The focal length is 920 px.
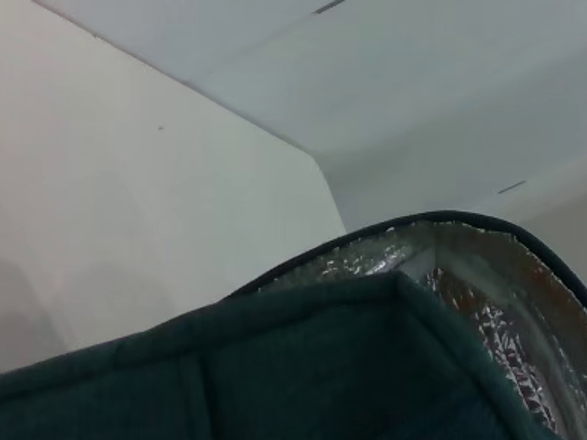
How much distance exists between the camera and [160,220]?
49.0 centimetres

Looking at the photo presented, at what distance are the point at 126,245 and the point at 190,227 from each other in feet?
0.26

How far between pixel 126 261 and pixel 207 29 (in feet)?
0.57

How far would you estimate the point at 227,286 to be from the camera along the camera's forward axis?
530 mm

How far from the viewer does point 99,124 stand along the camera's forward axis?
1.554ft

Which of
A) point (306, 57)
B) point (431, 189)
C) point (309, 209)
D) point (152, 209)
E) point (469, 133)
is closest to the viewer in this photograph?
point (152, 209)

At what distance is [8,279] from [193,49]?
0.26 metres

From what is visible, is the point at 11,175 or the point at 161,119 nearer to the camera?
the point at 11,175

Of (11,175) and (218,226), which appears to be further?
(218,226)

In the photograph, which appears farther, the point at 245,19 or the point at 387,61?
the point at 387,61

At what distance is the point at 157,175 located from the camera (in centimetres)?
51.0

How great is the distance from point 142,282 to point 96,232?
3.5 centimetres

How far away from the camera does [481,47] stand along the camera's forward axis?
719 millimetres

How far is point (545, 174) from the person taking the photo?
1.20 meters

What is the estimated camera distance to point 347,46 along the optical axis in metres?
0.63

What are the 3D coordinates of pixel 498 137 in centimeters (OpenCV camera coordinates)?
(21.7, -8.7, 97.1)

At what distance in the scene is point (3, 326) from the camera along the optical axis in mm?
334

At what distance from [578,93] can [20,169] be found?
673mm

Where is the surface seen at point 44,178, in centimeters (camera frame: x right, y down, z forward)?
(-10.5, -1.8, 40.2)

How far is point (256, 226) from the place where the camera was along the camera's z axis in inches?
24.43

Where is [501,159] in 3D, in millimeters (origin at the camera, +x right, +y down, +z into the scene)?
(239, -70, 1055)

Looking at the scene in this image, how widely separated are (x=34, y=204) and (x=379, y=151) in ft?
1.73

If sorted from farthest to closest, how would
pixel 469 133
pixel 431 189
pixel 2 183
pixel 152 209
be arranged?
pixel 431 189, pixel 469 133, pixel 152 209, pixel 2 183
